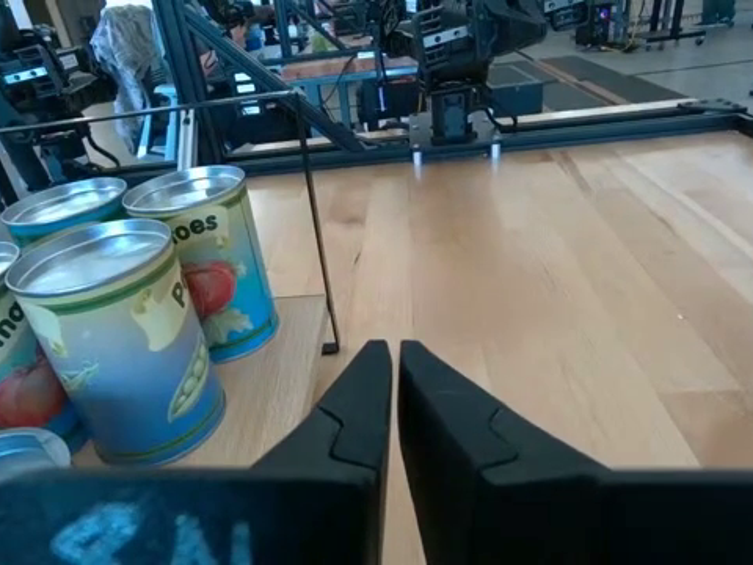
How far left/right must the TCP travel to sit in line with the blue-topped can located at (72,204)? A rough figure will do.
left by 0.16 m

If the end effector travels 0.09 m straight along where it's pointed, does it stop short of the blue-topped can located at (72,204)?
yes

